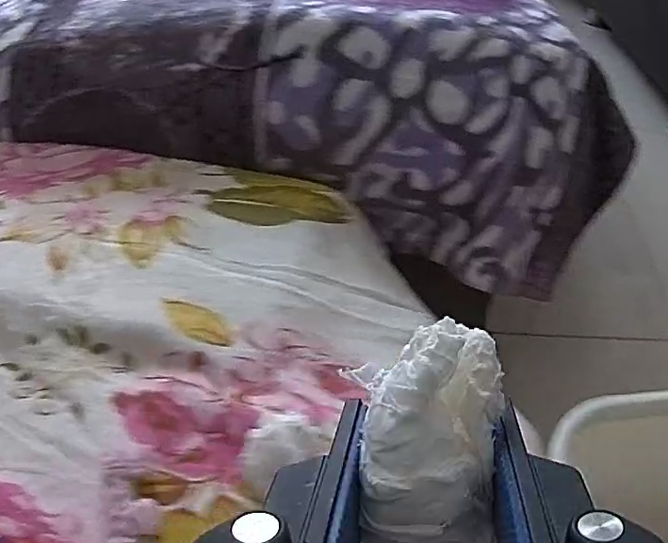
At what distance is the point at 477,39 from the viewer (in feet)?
1.49

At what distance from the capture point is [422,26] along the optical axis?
457 mm

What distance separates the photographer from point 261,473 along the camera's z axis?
0.24 meters

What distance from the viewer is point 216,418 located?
0.29m

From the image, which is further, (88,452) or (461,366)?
(88,452)

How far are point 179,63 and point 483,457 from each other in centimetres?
45.5

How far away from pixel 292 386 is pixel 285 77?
27.0cm

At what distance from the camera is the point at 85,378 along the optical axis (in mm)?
307

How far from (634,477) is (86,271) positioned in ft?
1.22

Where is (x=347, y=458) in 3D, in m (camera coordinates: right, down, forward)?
(0.002, 0.033, 0.101)

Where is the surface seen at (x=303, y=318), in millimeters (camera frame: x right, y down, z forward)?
(-18, 28, 348)

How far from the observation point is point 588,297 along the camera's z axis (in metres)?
0.72

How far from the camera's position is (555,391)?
61.0cm

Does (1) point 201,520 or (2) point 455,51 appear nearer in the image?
(1) point 201,520

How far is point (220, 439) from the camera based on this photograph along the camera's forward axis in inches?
11.03

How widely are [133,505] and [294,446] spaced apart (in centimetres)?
9.1

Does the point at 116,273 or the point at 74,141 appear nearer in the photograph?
the point at 116,273

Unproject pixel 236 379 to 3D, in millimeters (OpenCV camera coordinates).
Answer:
(-53, 58, 308)

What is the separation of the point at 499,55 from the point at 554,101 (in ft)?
0.20

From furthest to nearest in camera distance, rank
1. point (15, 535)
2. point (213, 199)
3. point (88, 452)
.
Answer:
point (213, 199)
point (88, 452)
point (15, 535)

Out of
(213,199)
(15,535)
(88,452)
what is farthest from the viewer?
(213,199)

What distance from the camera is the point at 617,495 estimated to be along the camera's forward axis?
31.0cm

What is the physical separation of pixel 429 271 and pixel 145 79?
0.31 m
